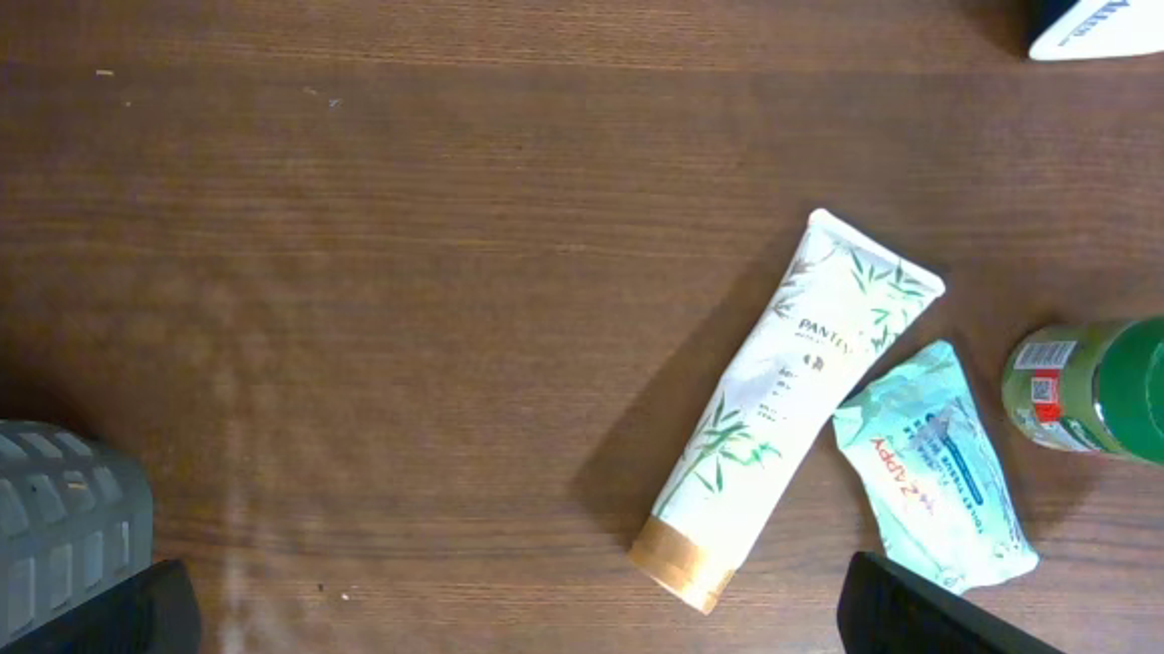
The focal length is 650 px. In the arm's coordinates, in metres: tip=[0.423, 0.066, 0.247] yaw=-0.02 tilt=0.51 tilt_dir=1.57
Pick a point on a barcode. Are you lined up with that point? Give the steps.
Barcode: at (1046, 354)
Spot straight below the gripper: (524, 450)
Gap right in the picture ~ 0.262 m
Gap up in the picture ~ 0.053 m
Picture right, in the arm's axes = (cos(yaw), sin(yaw)) = (cos(-0.02), sin(-0.02)) = (1.000, -0.020)
Picture up, in the arm's axes = (-sin(yaw), cos(yaw)) = (0.020, 1.000)
Move = gap right * picture right + gap up * picture up = 0.262 * (1.000, -0.020) + 0.053 * (0.020, 1.000) = (0.263, 0.048) m
Goal = tip + move = (0.423, 0.066) + (0.263, 0.048) = (0.686, 0.114) m
Length of the move = sqrt(0.263**2 + 0.048**2) = 0.267 m
Lined up (within 0.02 m)? 0.267 >= 0.02, so no
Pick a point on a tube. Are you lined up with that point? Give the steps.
Tube: at (853, 293)
Spot straight below the gripper: (524, 450)
Gap right in the picture ~ 0.167 m
Gap up in the picture ~ 0.083 m
Picture right, in the arm's axes = (cos(yaw), sin(yaw)) = (cos(-0.02), sin(-0.02)) = (1.000, -0.020)
Picture up, in the arm's axes = (-sin(yaw), cos(yaw)) = (0.020, 1.000)
Move = gap right * picture right + gap up * picture up = 0.167 * (1.000, -0.020) + 0.083 * (0.020, 1.000) = (0.169, 0.080) m
Goal = tip + move = (0.423, 0.066) + (0.169, 0.080) = (0.592, 0.146) m
Length of the move = sqrt(0.169**2 + 0.080**2) = 0.187 m
Lined up (within 0.02 m)? 0.187 >= 0.02, so no
